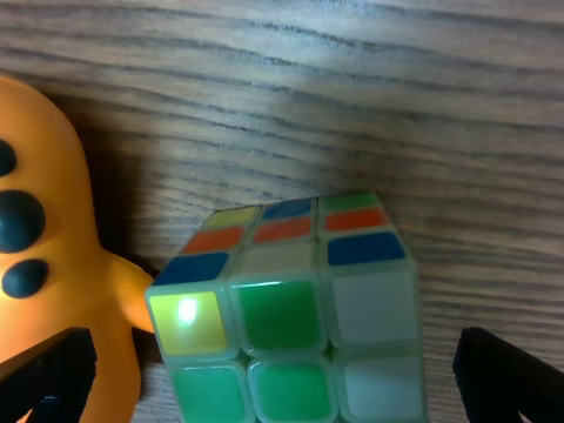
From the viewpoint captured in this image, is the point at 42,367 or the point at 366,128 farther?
the point at 366,128

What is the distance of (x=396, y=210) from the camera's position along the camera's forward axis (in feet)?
0.410

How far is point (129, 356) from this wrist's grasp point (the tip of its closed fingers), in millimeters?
61

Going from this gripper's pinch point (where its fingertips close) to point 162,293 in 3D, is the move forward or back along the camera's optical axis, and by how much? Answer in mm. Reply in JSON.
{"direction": "back", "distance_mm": 17}

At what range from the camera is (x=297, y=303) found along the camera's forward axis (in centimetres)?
7.6

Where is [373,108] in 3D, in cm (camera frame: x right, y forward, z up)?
(2.8, 11.7, 3.1)

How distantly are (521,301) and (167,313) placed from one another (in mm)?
117

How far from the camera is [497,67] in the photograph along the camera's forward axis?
110 millimetres

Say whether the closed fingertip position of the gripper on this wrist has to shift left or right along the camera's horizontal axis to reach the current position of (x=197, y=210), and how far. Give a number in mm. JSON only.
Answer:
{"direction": "left", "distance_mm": 26}

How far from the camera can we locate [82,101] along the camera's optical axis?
0.125 m

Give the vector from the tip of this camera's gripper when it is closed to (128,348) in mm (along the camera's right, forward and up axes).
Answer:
(-49, 32, -12)

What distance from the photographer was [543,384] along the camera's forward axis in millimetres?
67

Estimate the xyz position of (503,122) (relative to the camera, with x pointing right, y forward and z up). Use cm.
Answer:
(6.6, 11.4, 2.6)

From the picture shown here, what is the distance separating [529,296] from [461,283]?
0.023 m

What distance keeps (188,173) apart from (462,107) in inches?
3.47

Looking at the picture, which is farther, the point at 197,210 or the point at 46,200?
the point at 197,210

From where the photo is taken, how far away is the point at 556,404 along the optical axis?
64 millimetres

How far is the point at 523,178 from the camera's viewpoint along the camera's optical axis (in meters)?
0.119

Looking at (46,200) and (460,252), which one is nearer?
(46,200)

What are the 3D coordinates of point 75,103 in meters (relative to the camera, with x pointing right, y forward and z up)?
(-0.069, 0.125, 0.036)

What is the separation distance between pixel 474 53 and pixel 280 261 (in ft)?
0.274

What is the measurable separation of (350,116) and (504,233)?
0.204 ft

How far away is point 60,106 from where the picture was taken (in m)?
0.126

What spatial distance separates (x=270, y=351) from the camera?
0.261 feet

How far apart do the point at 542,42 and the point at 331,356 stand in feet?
0.338
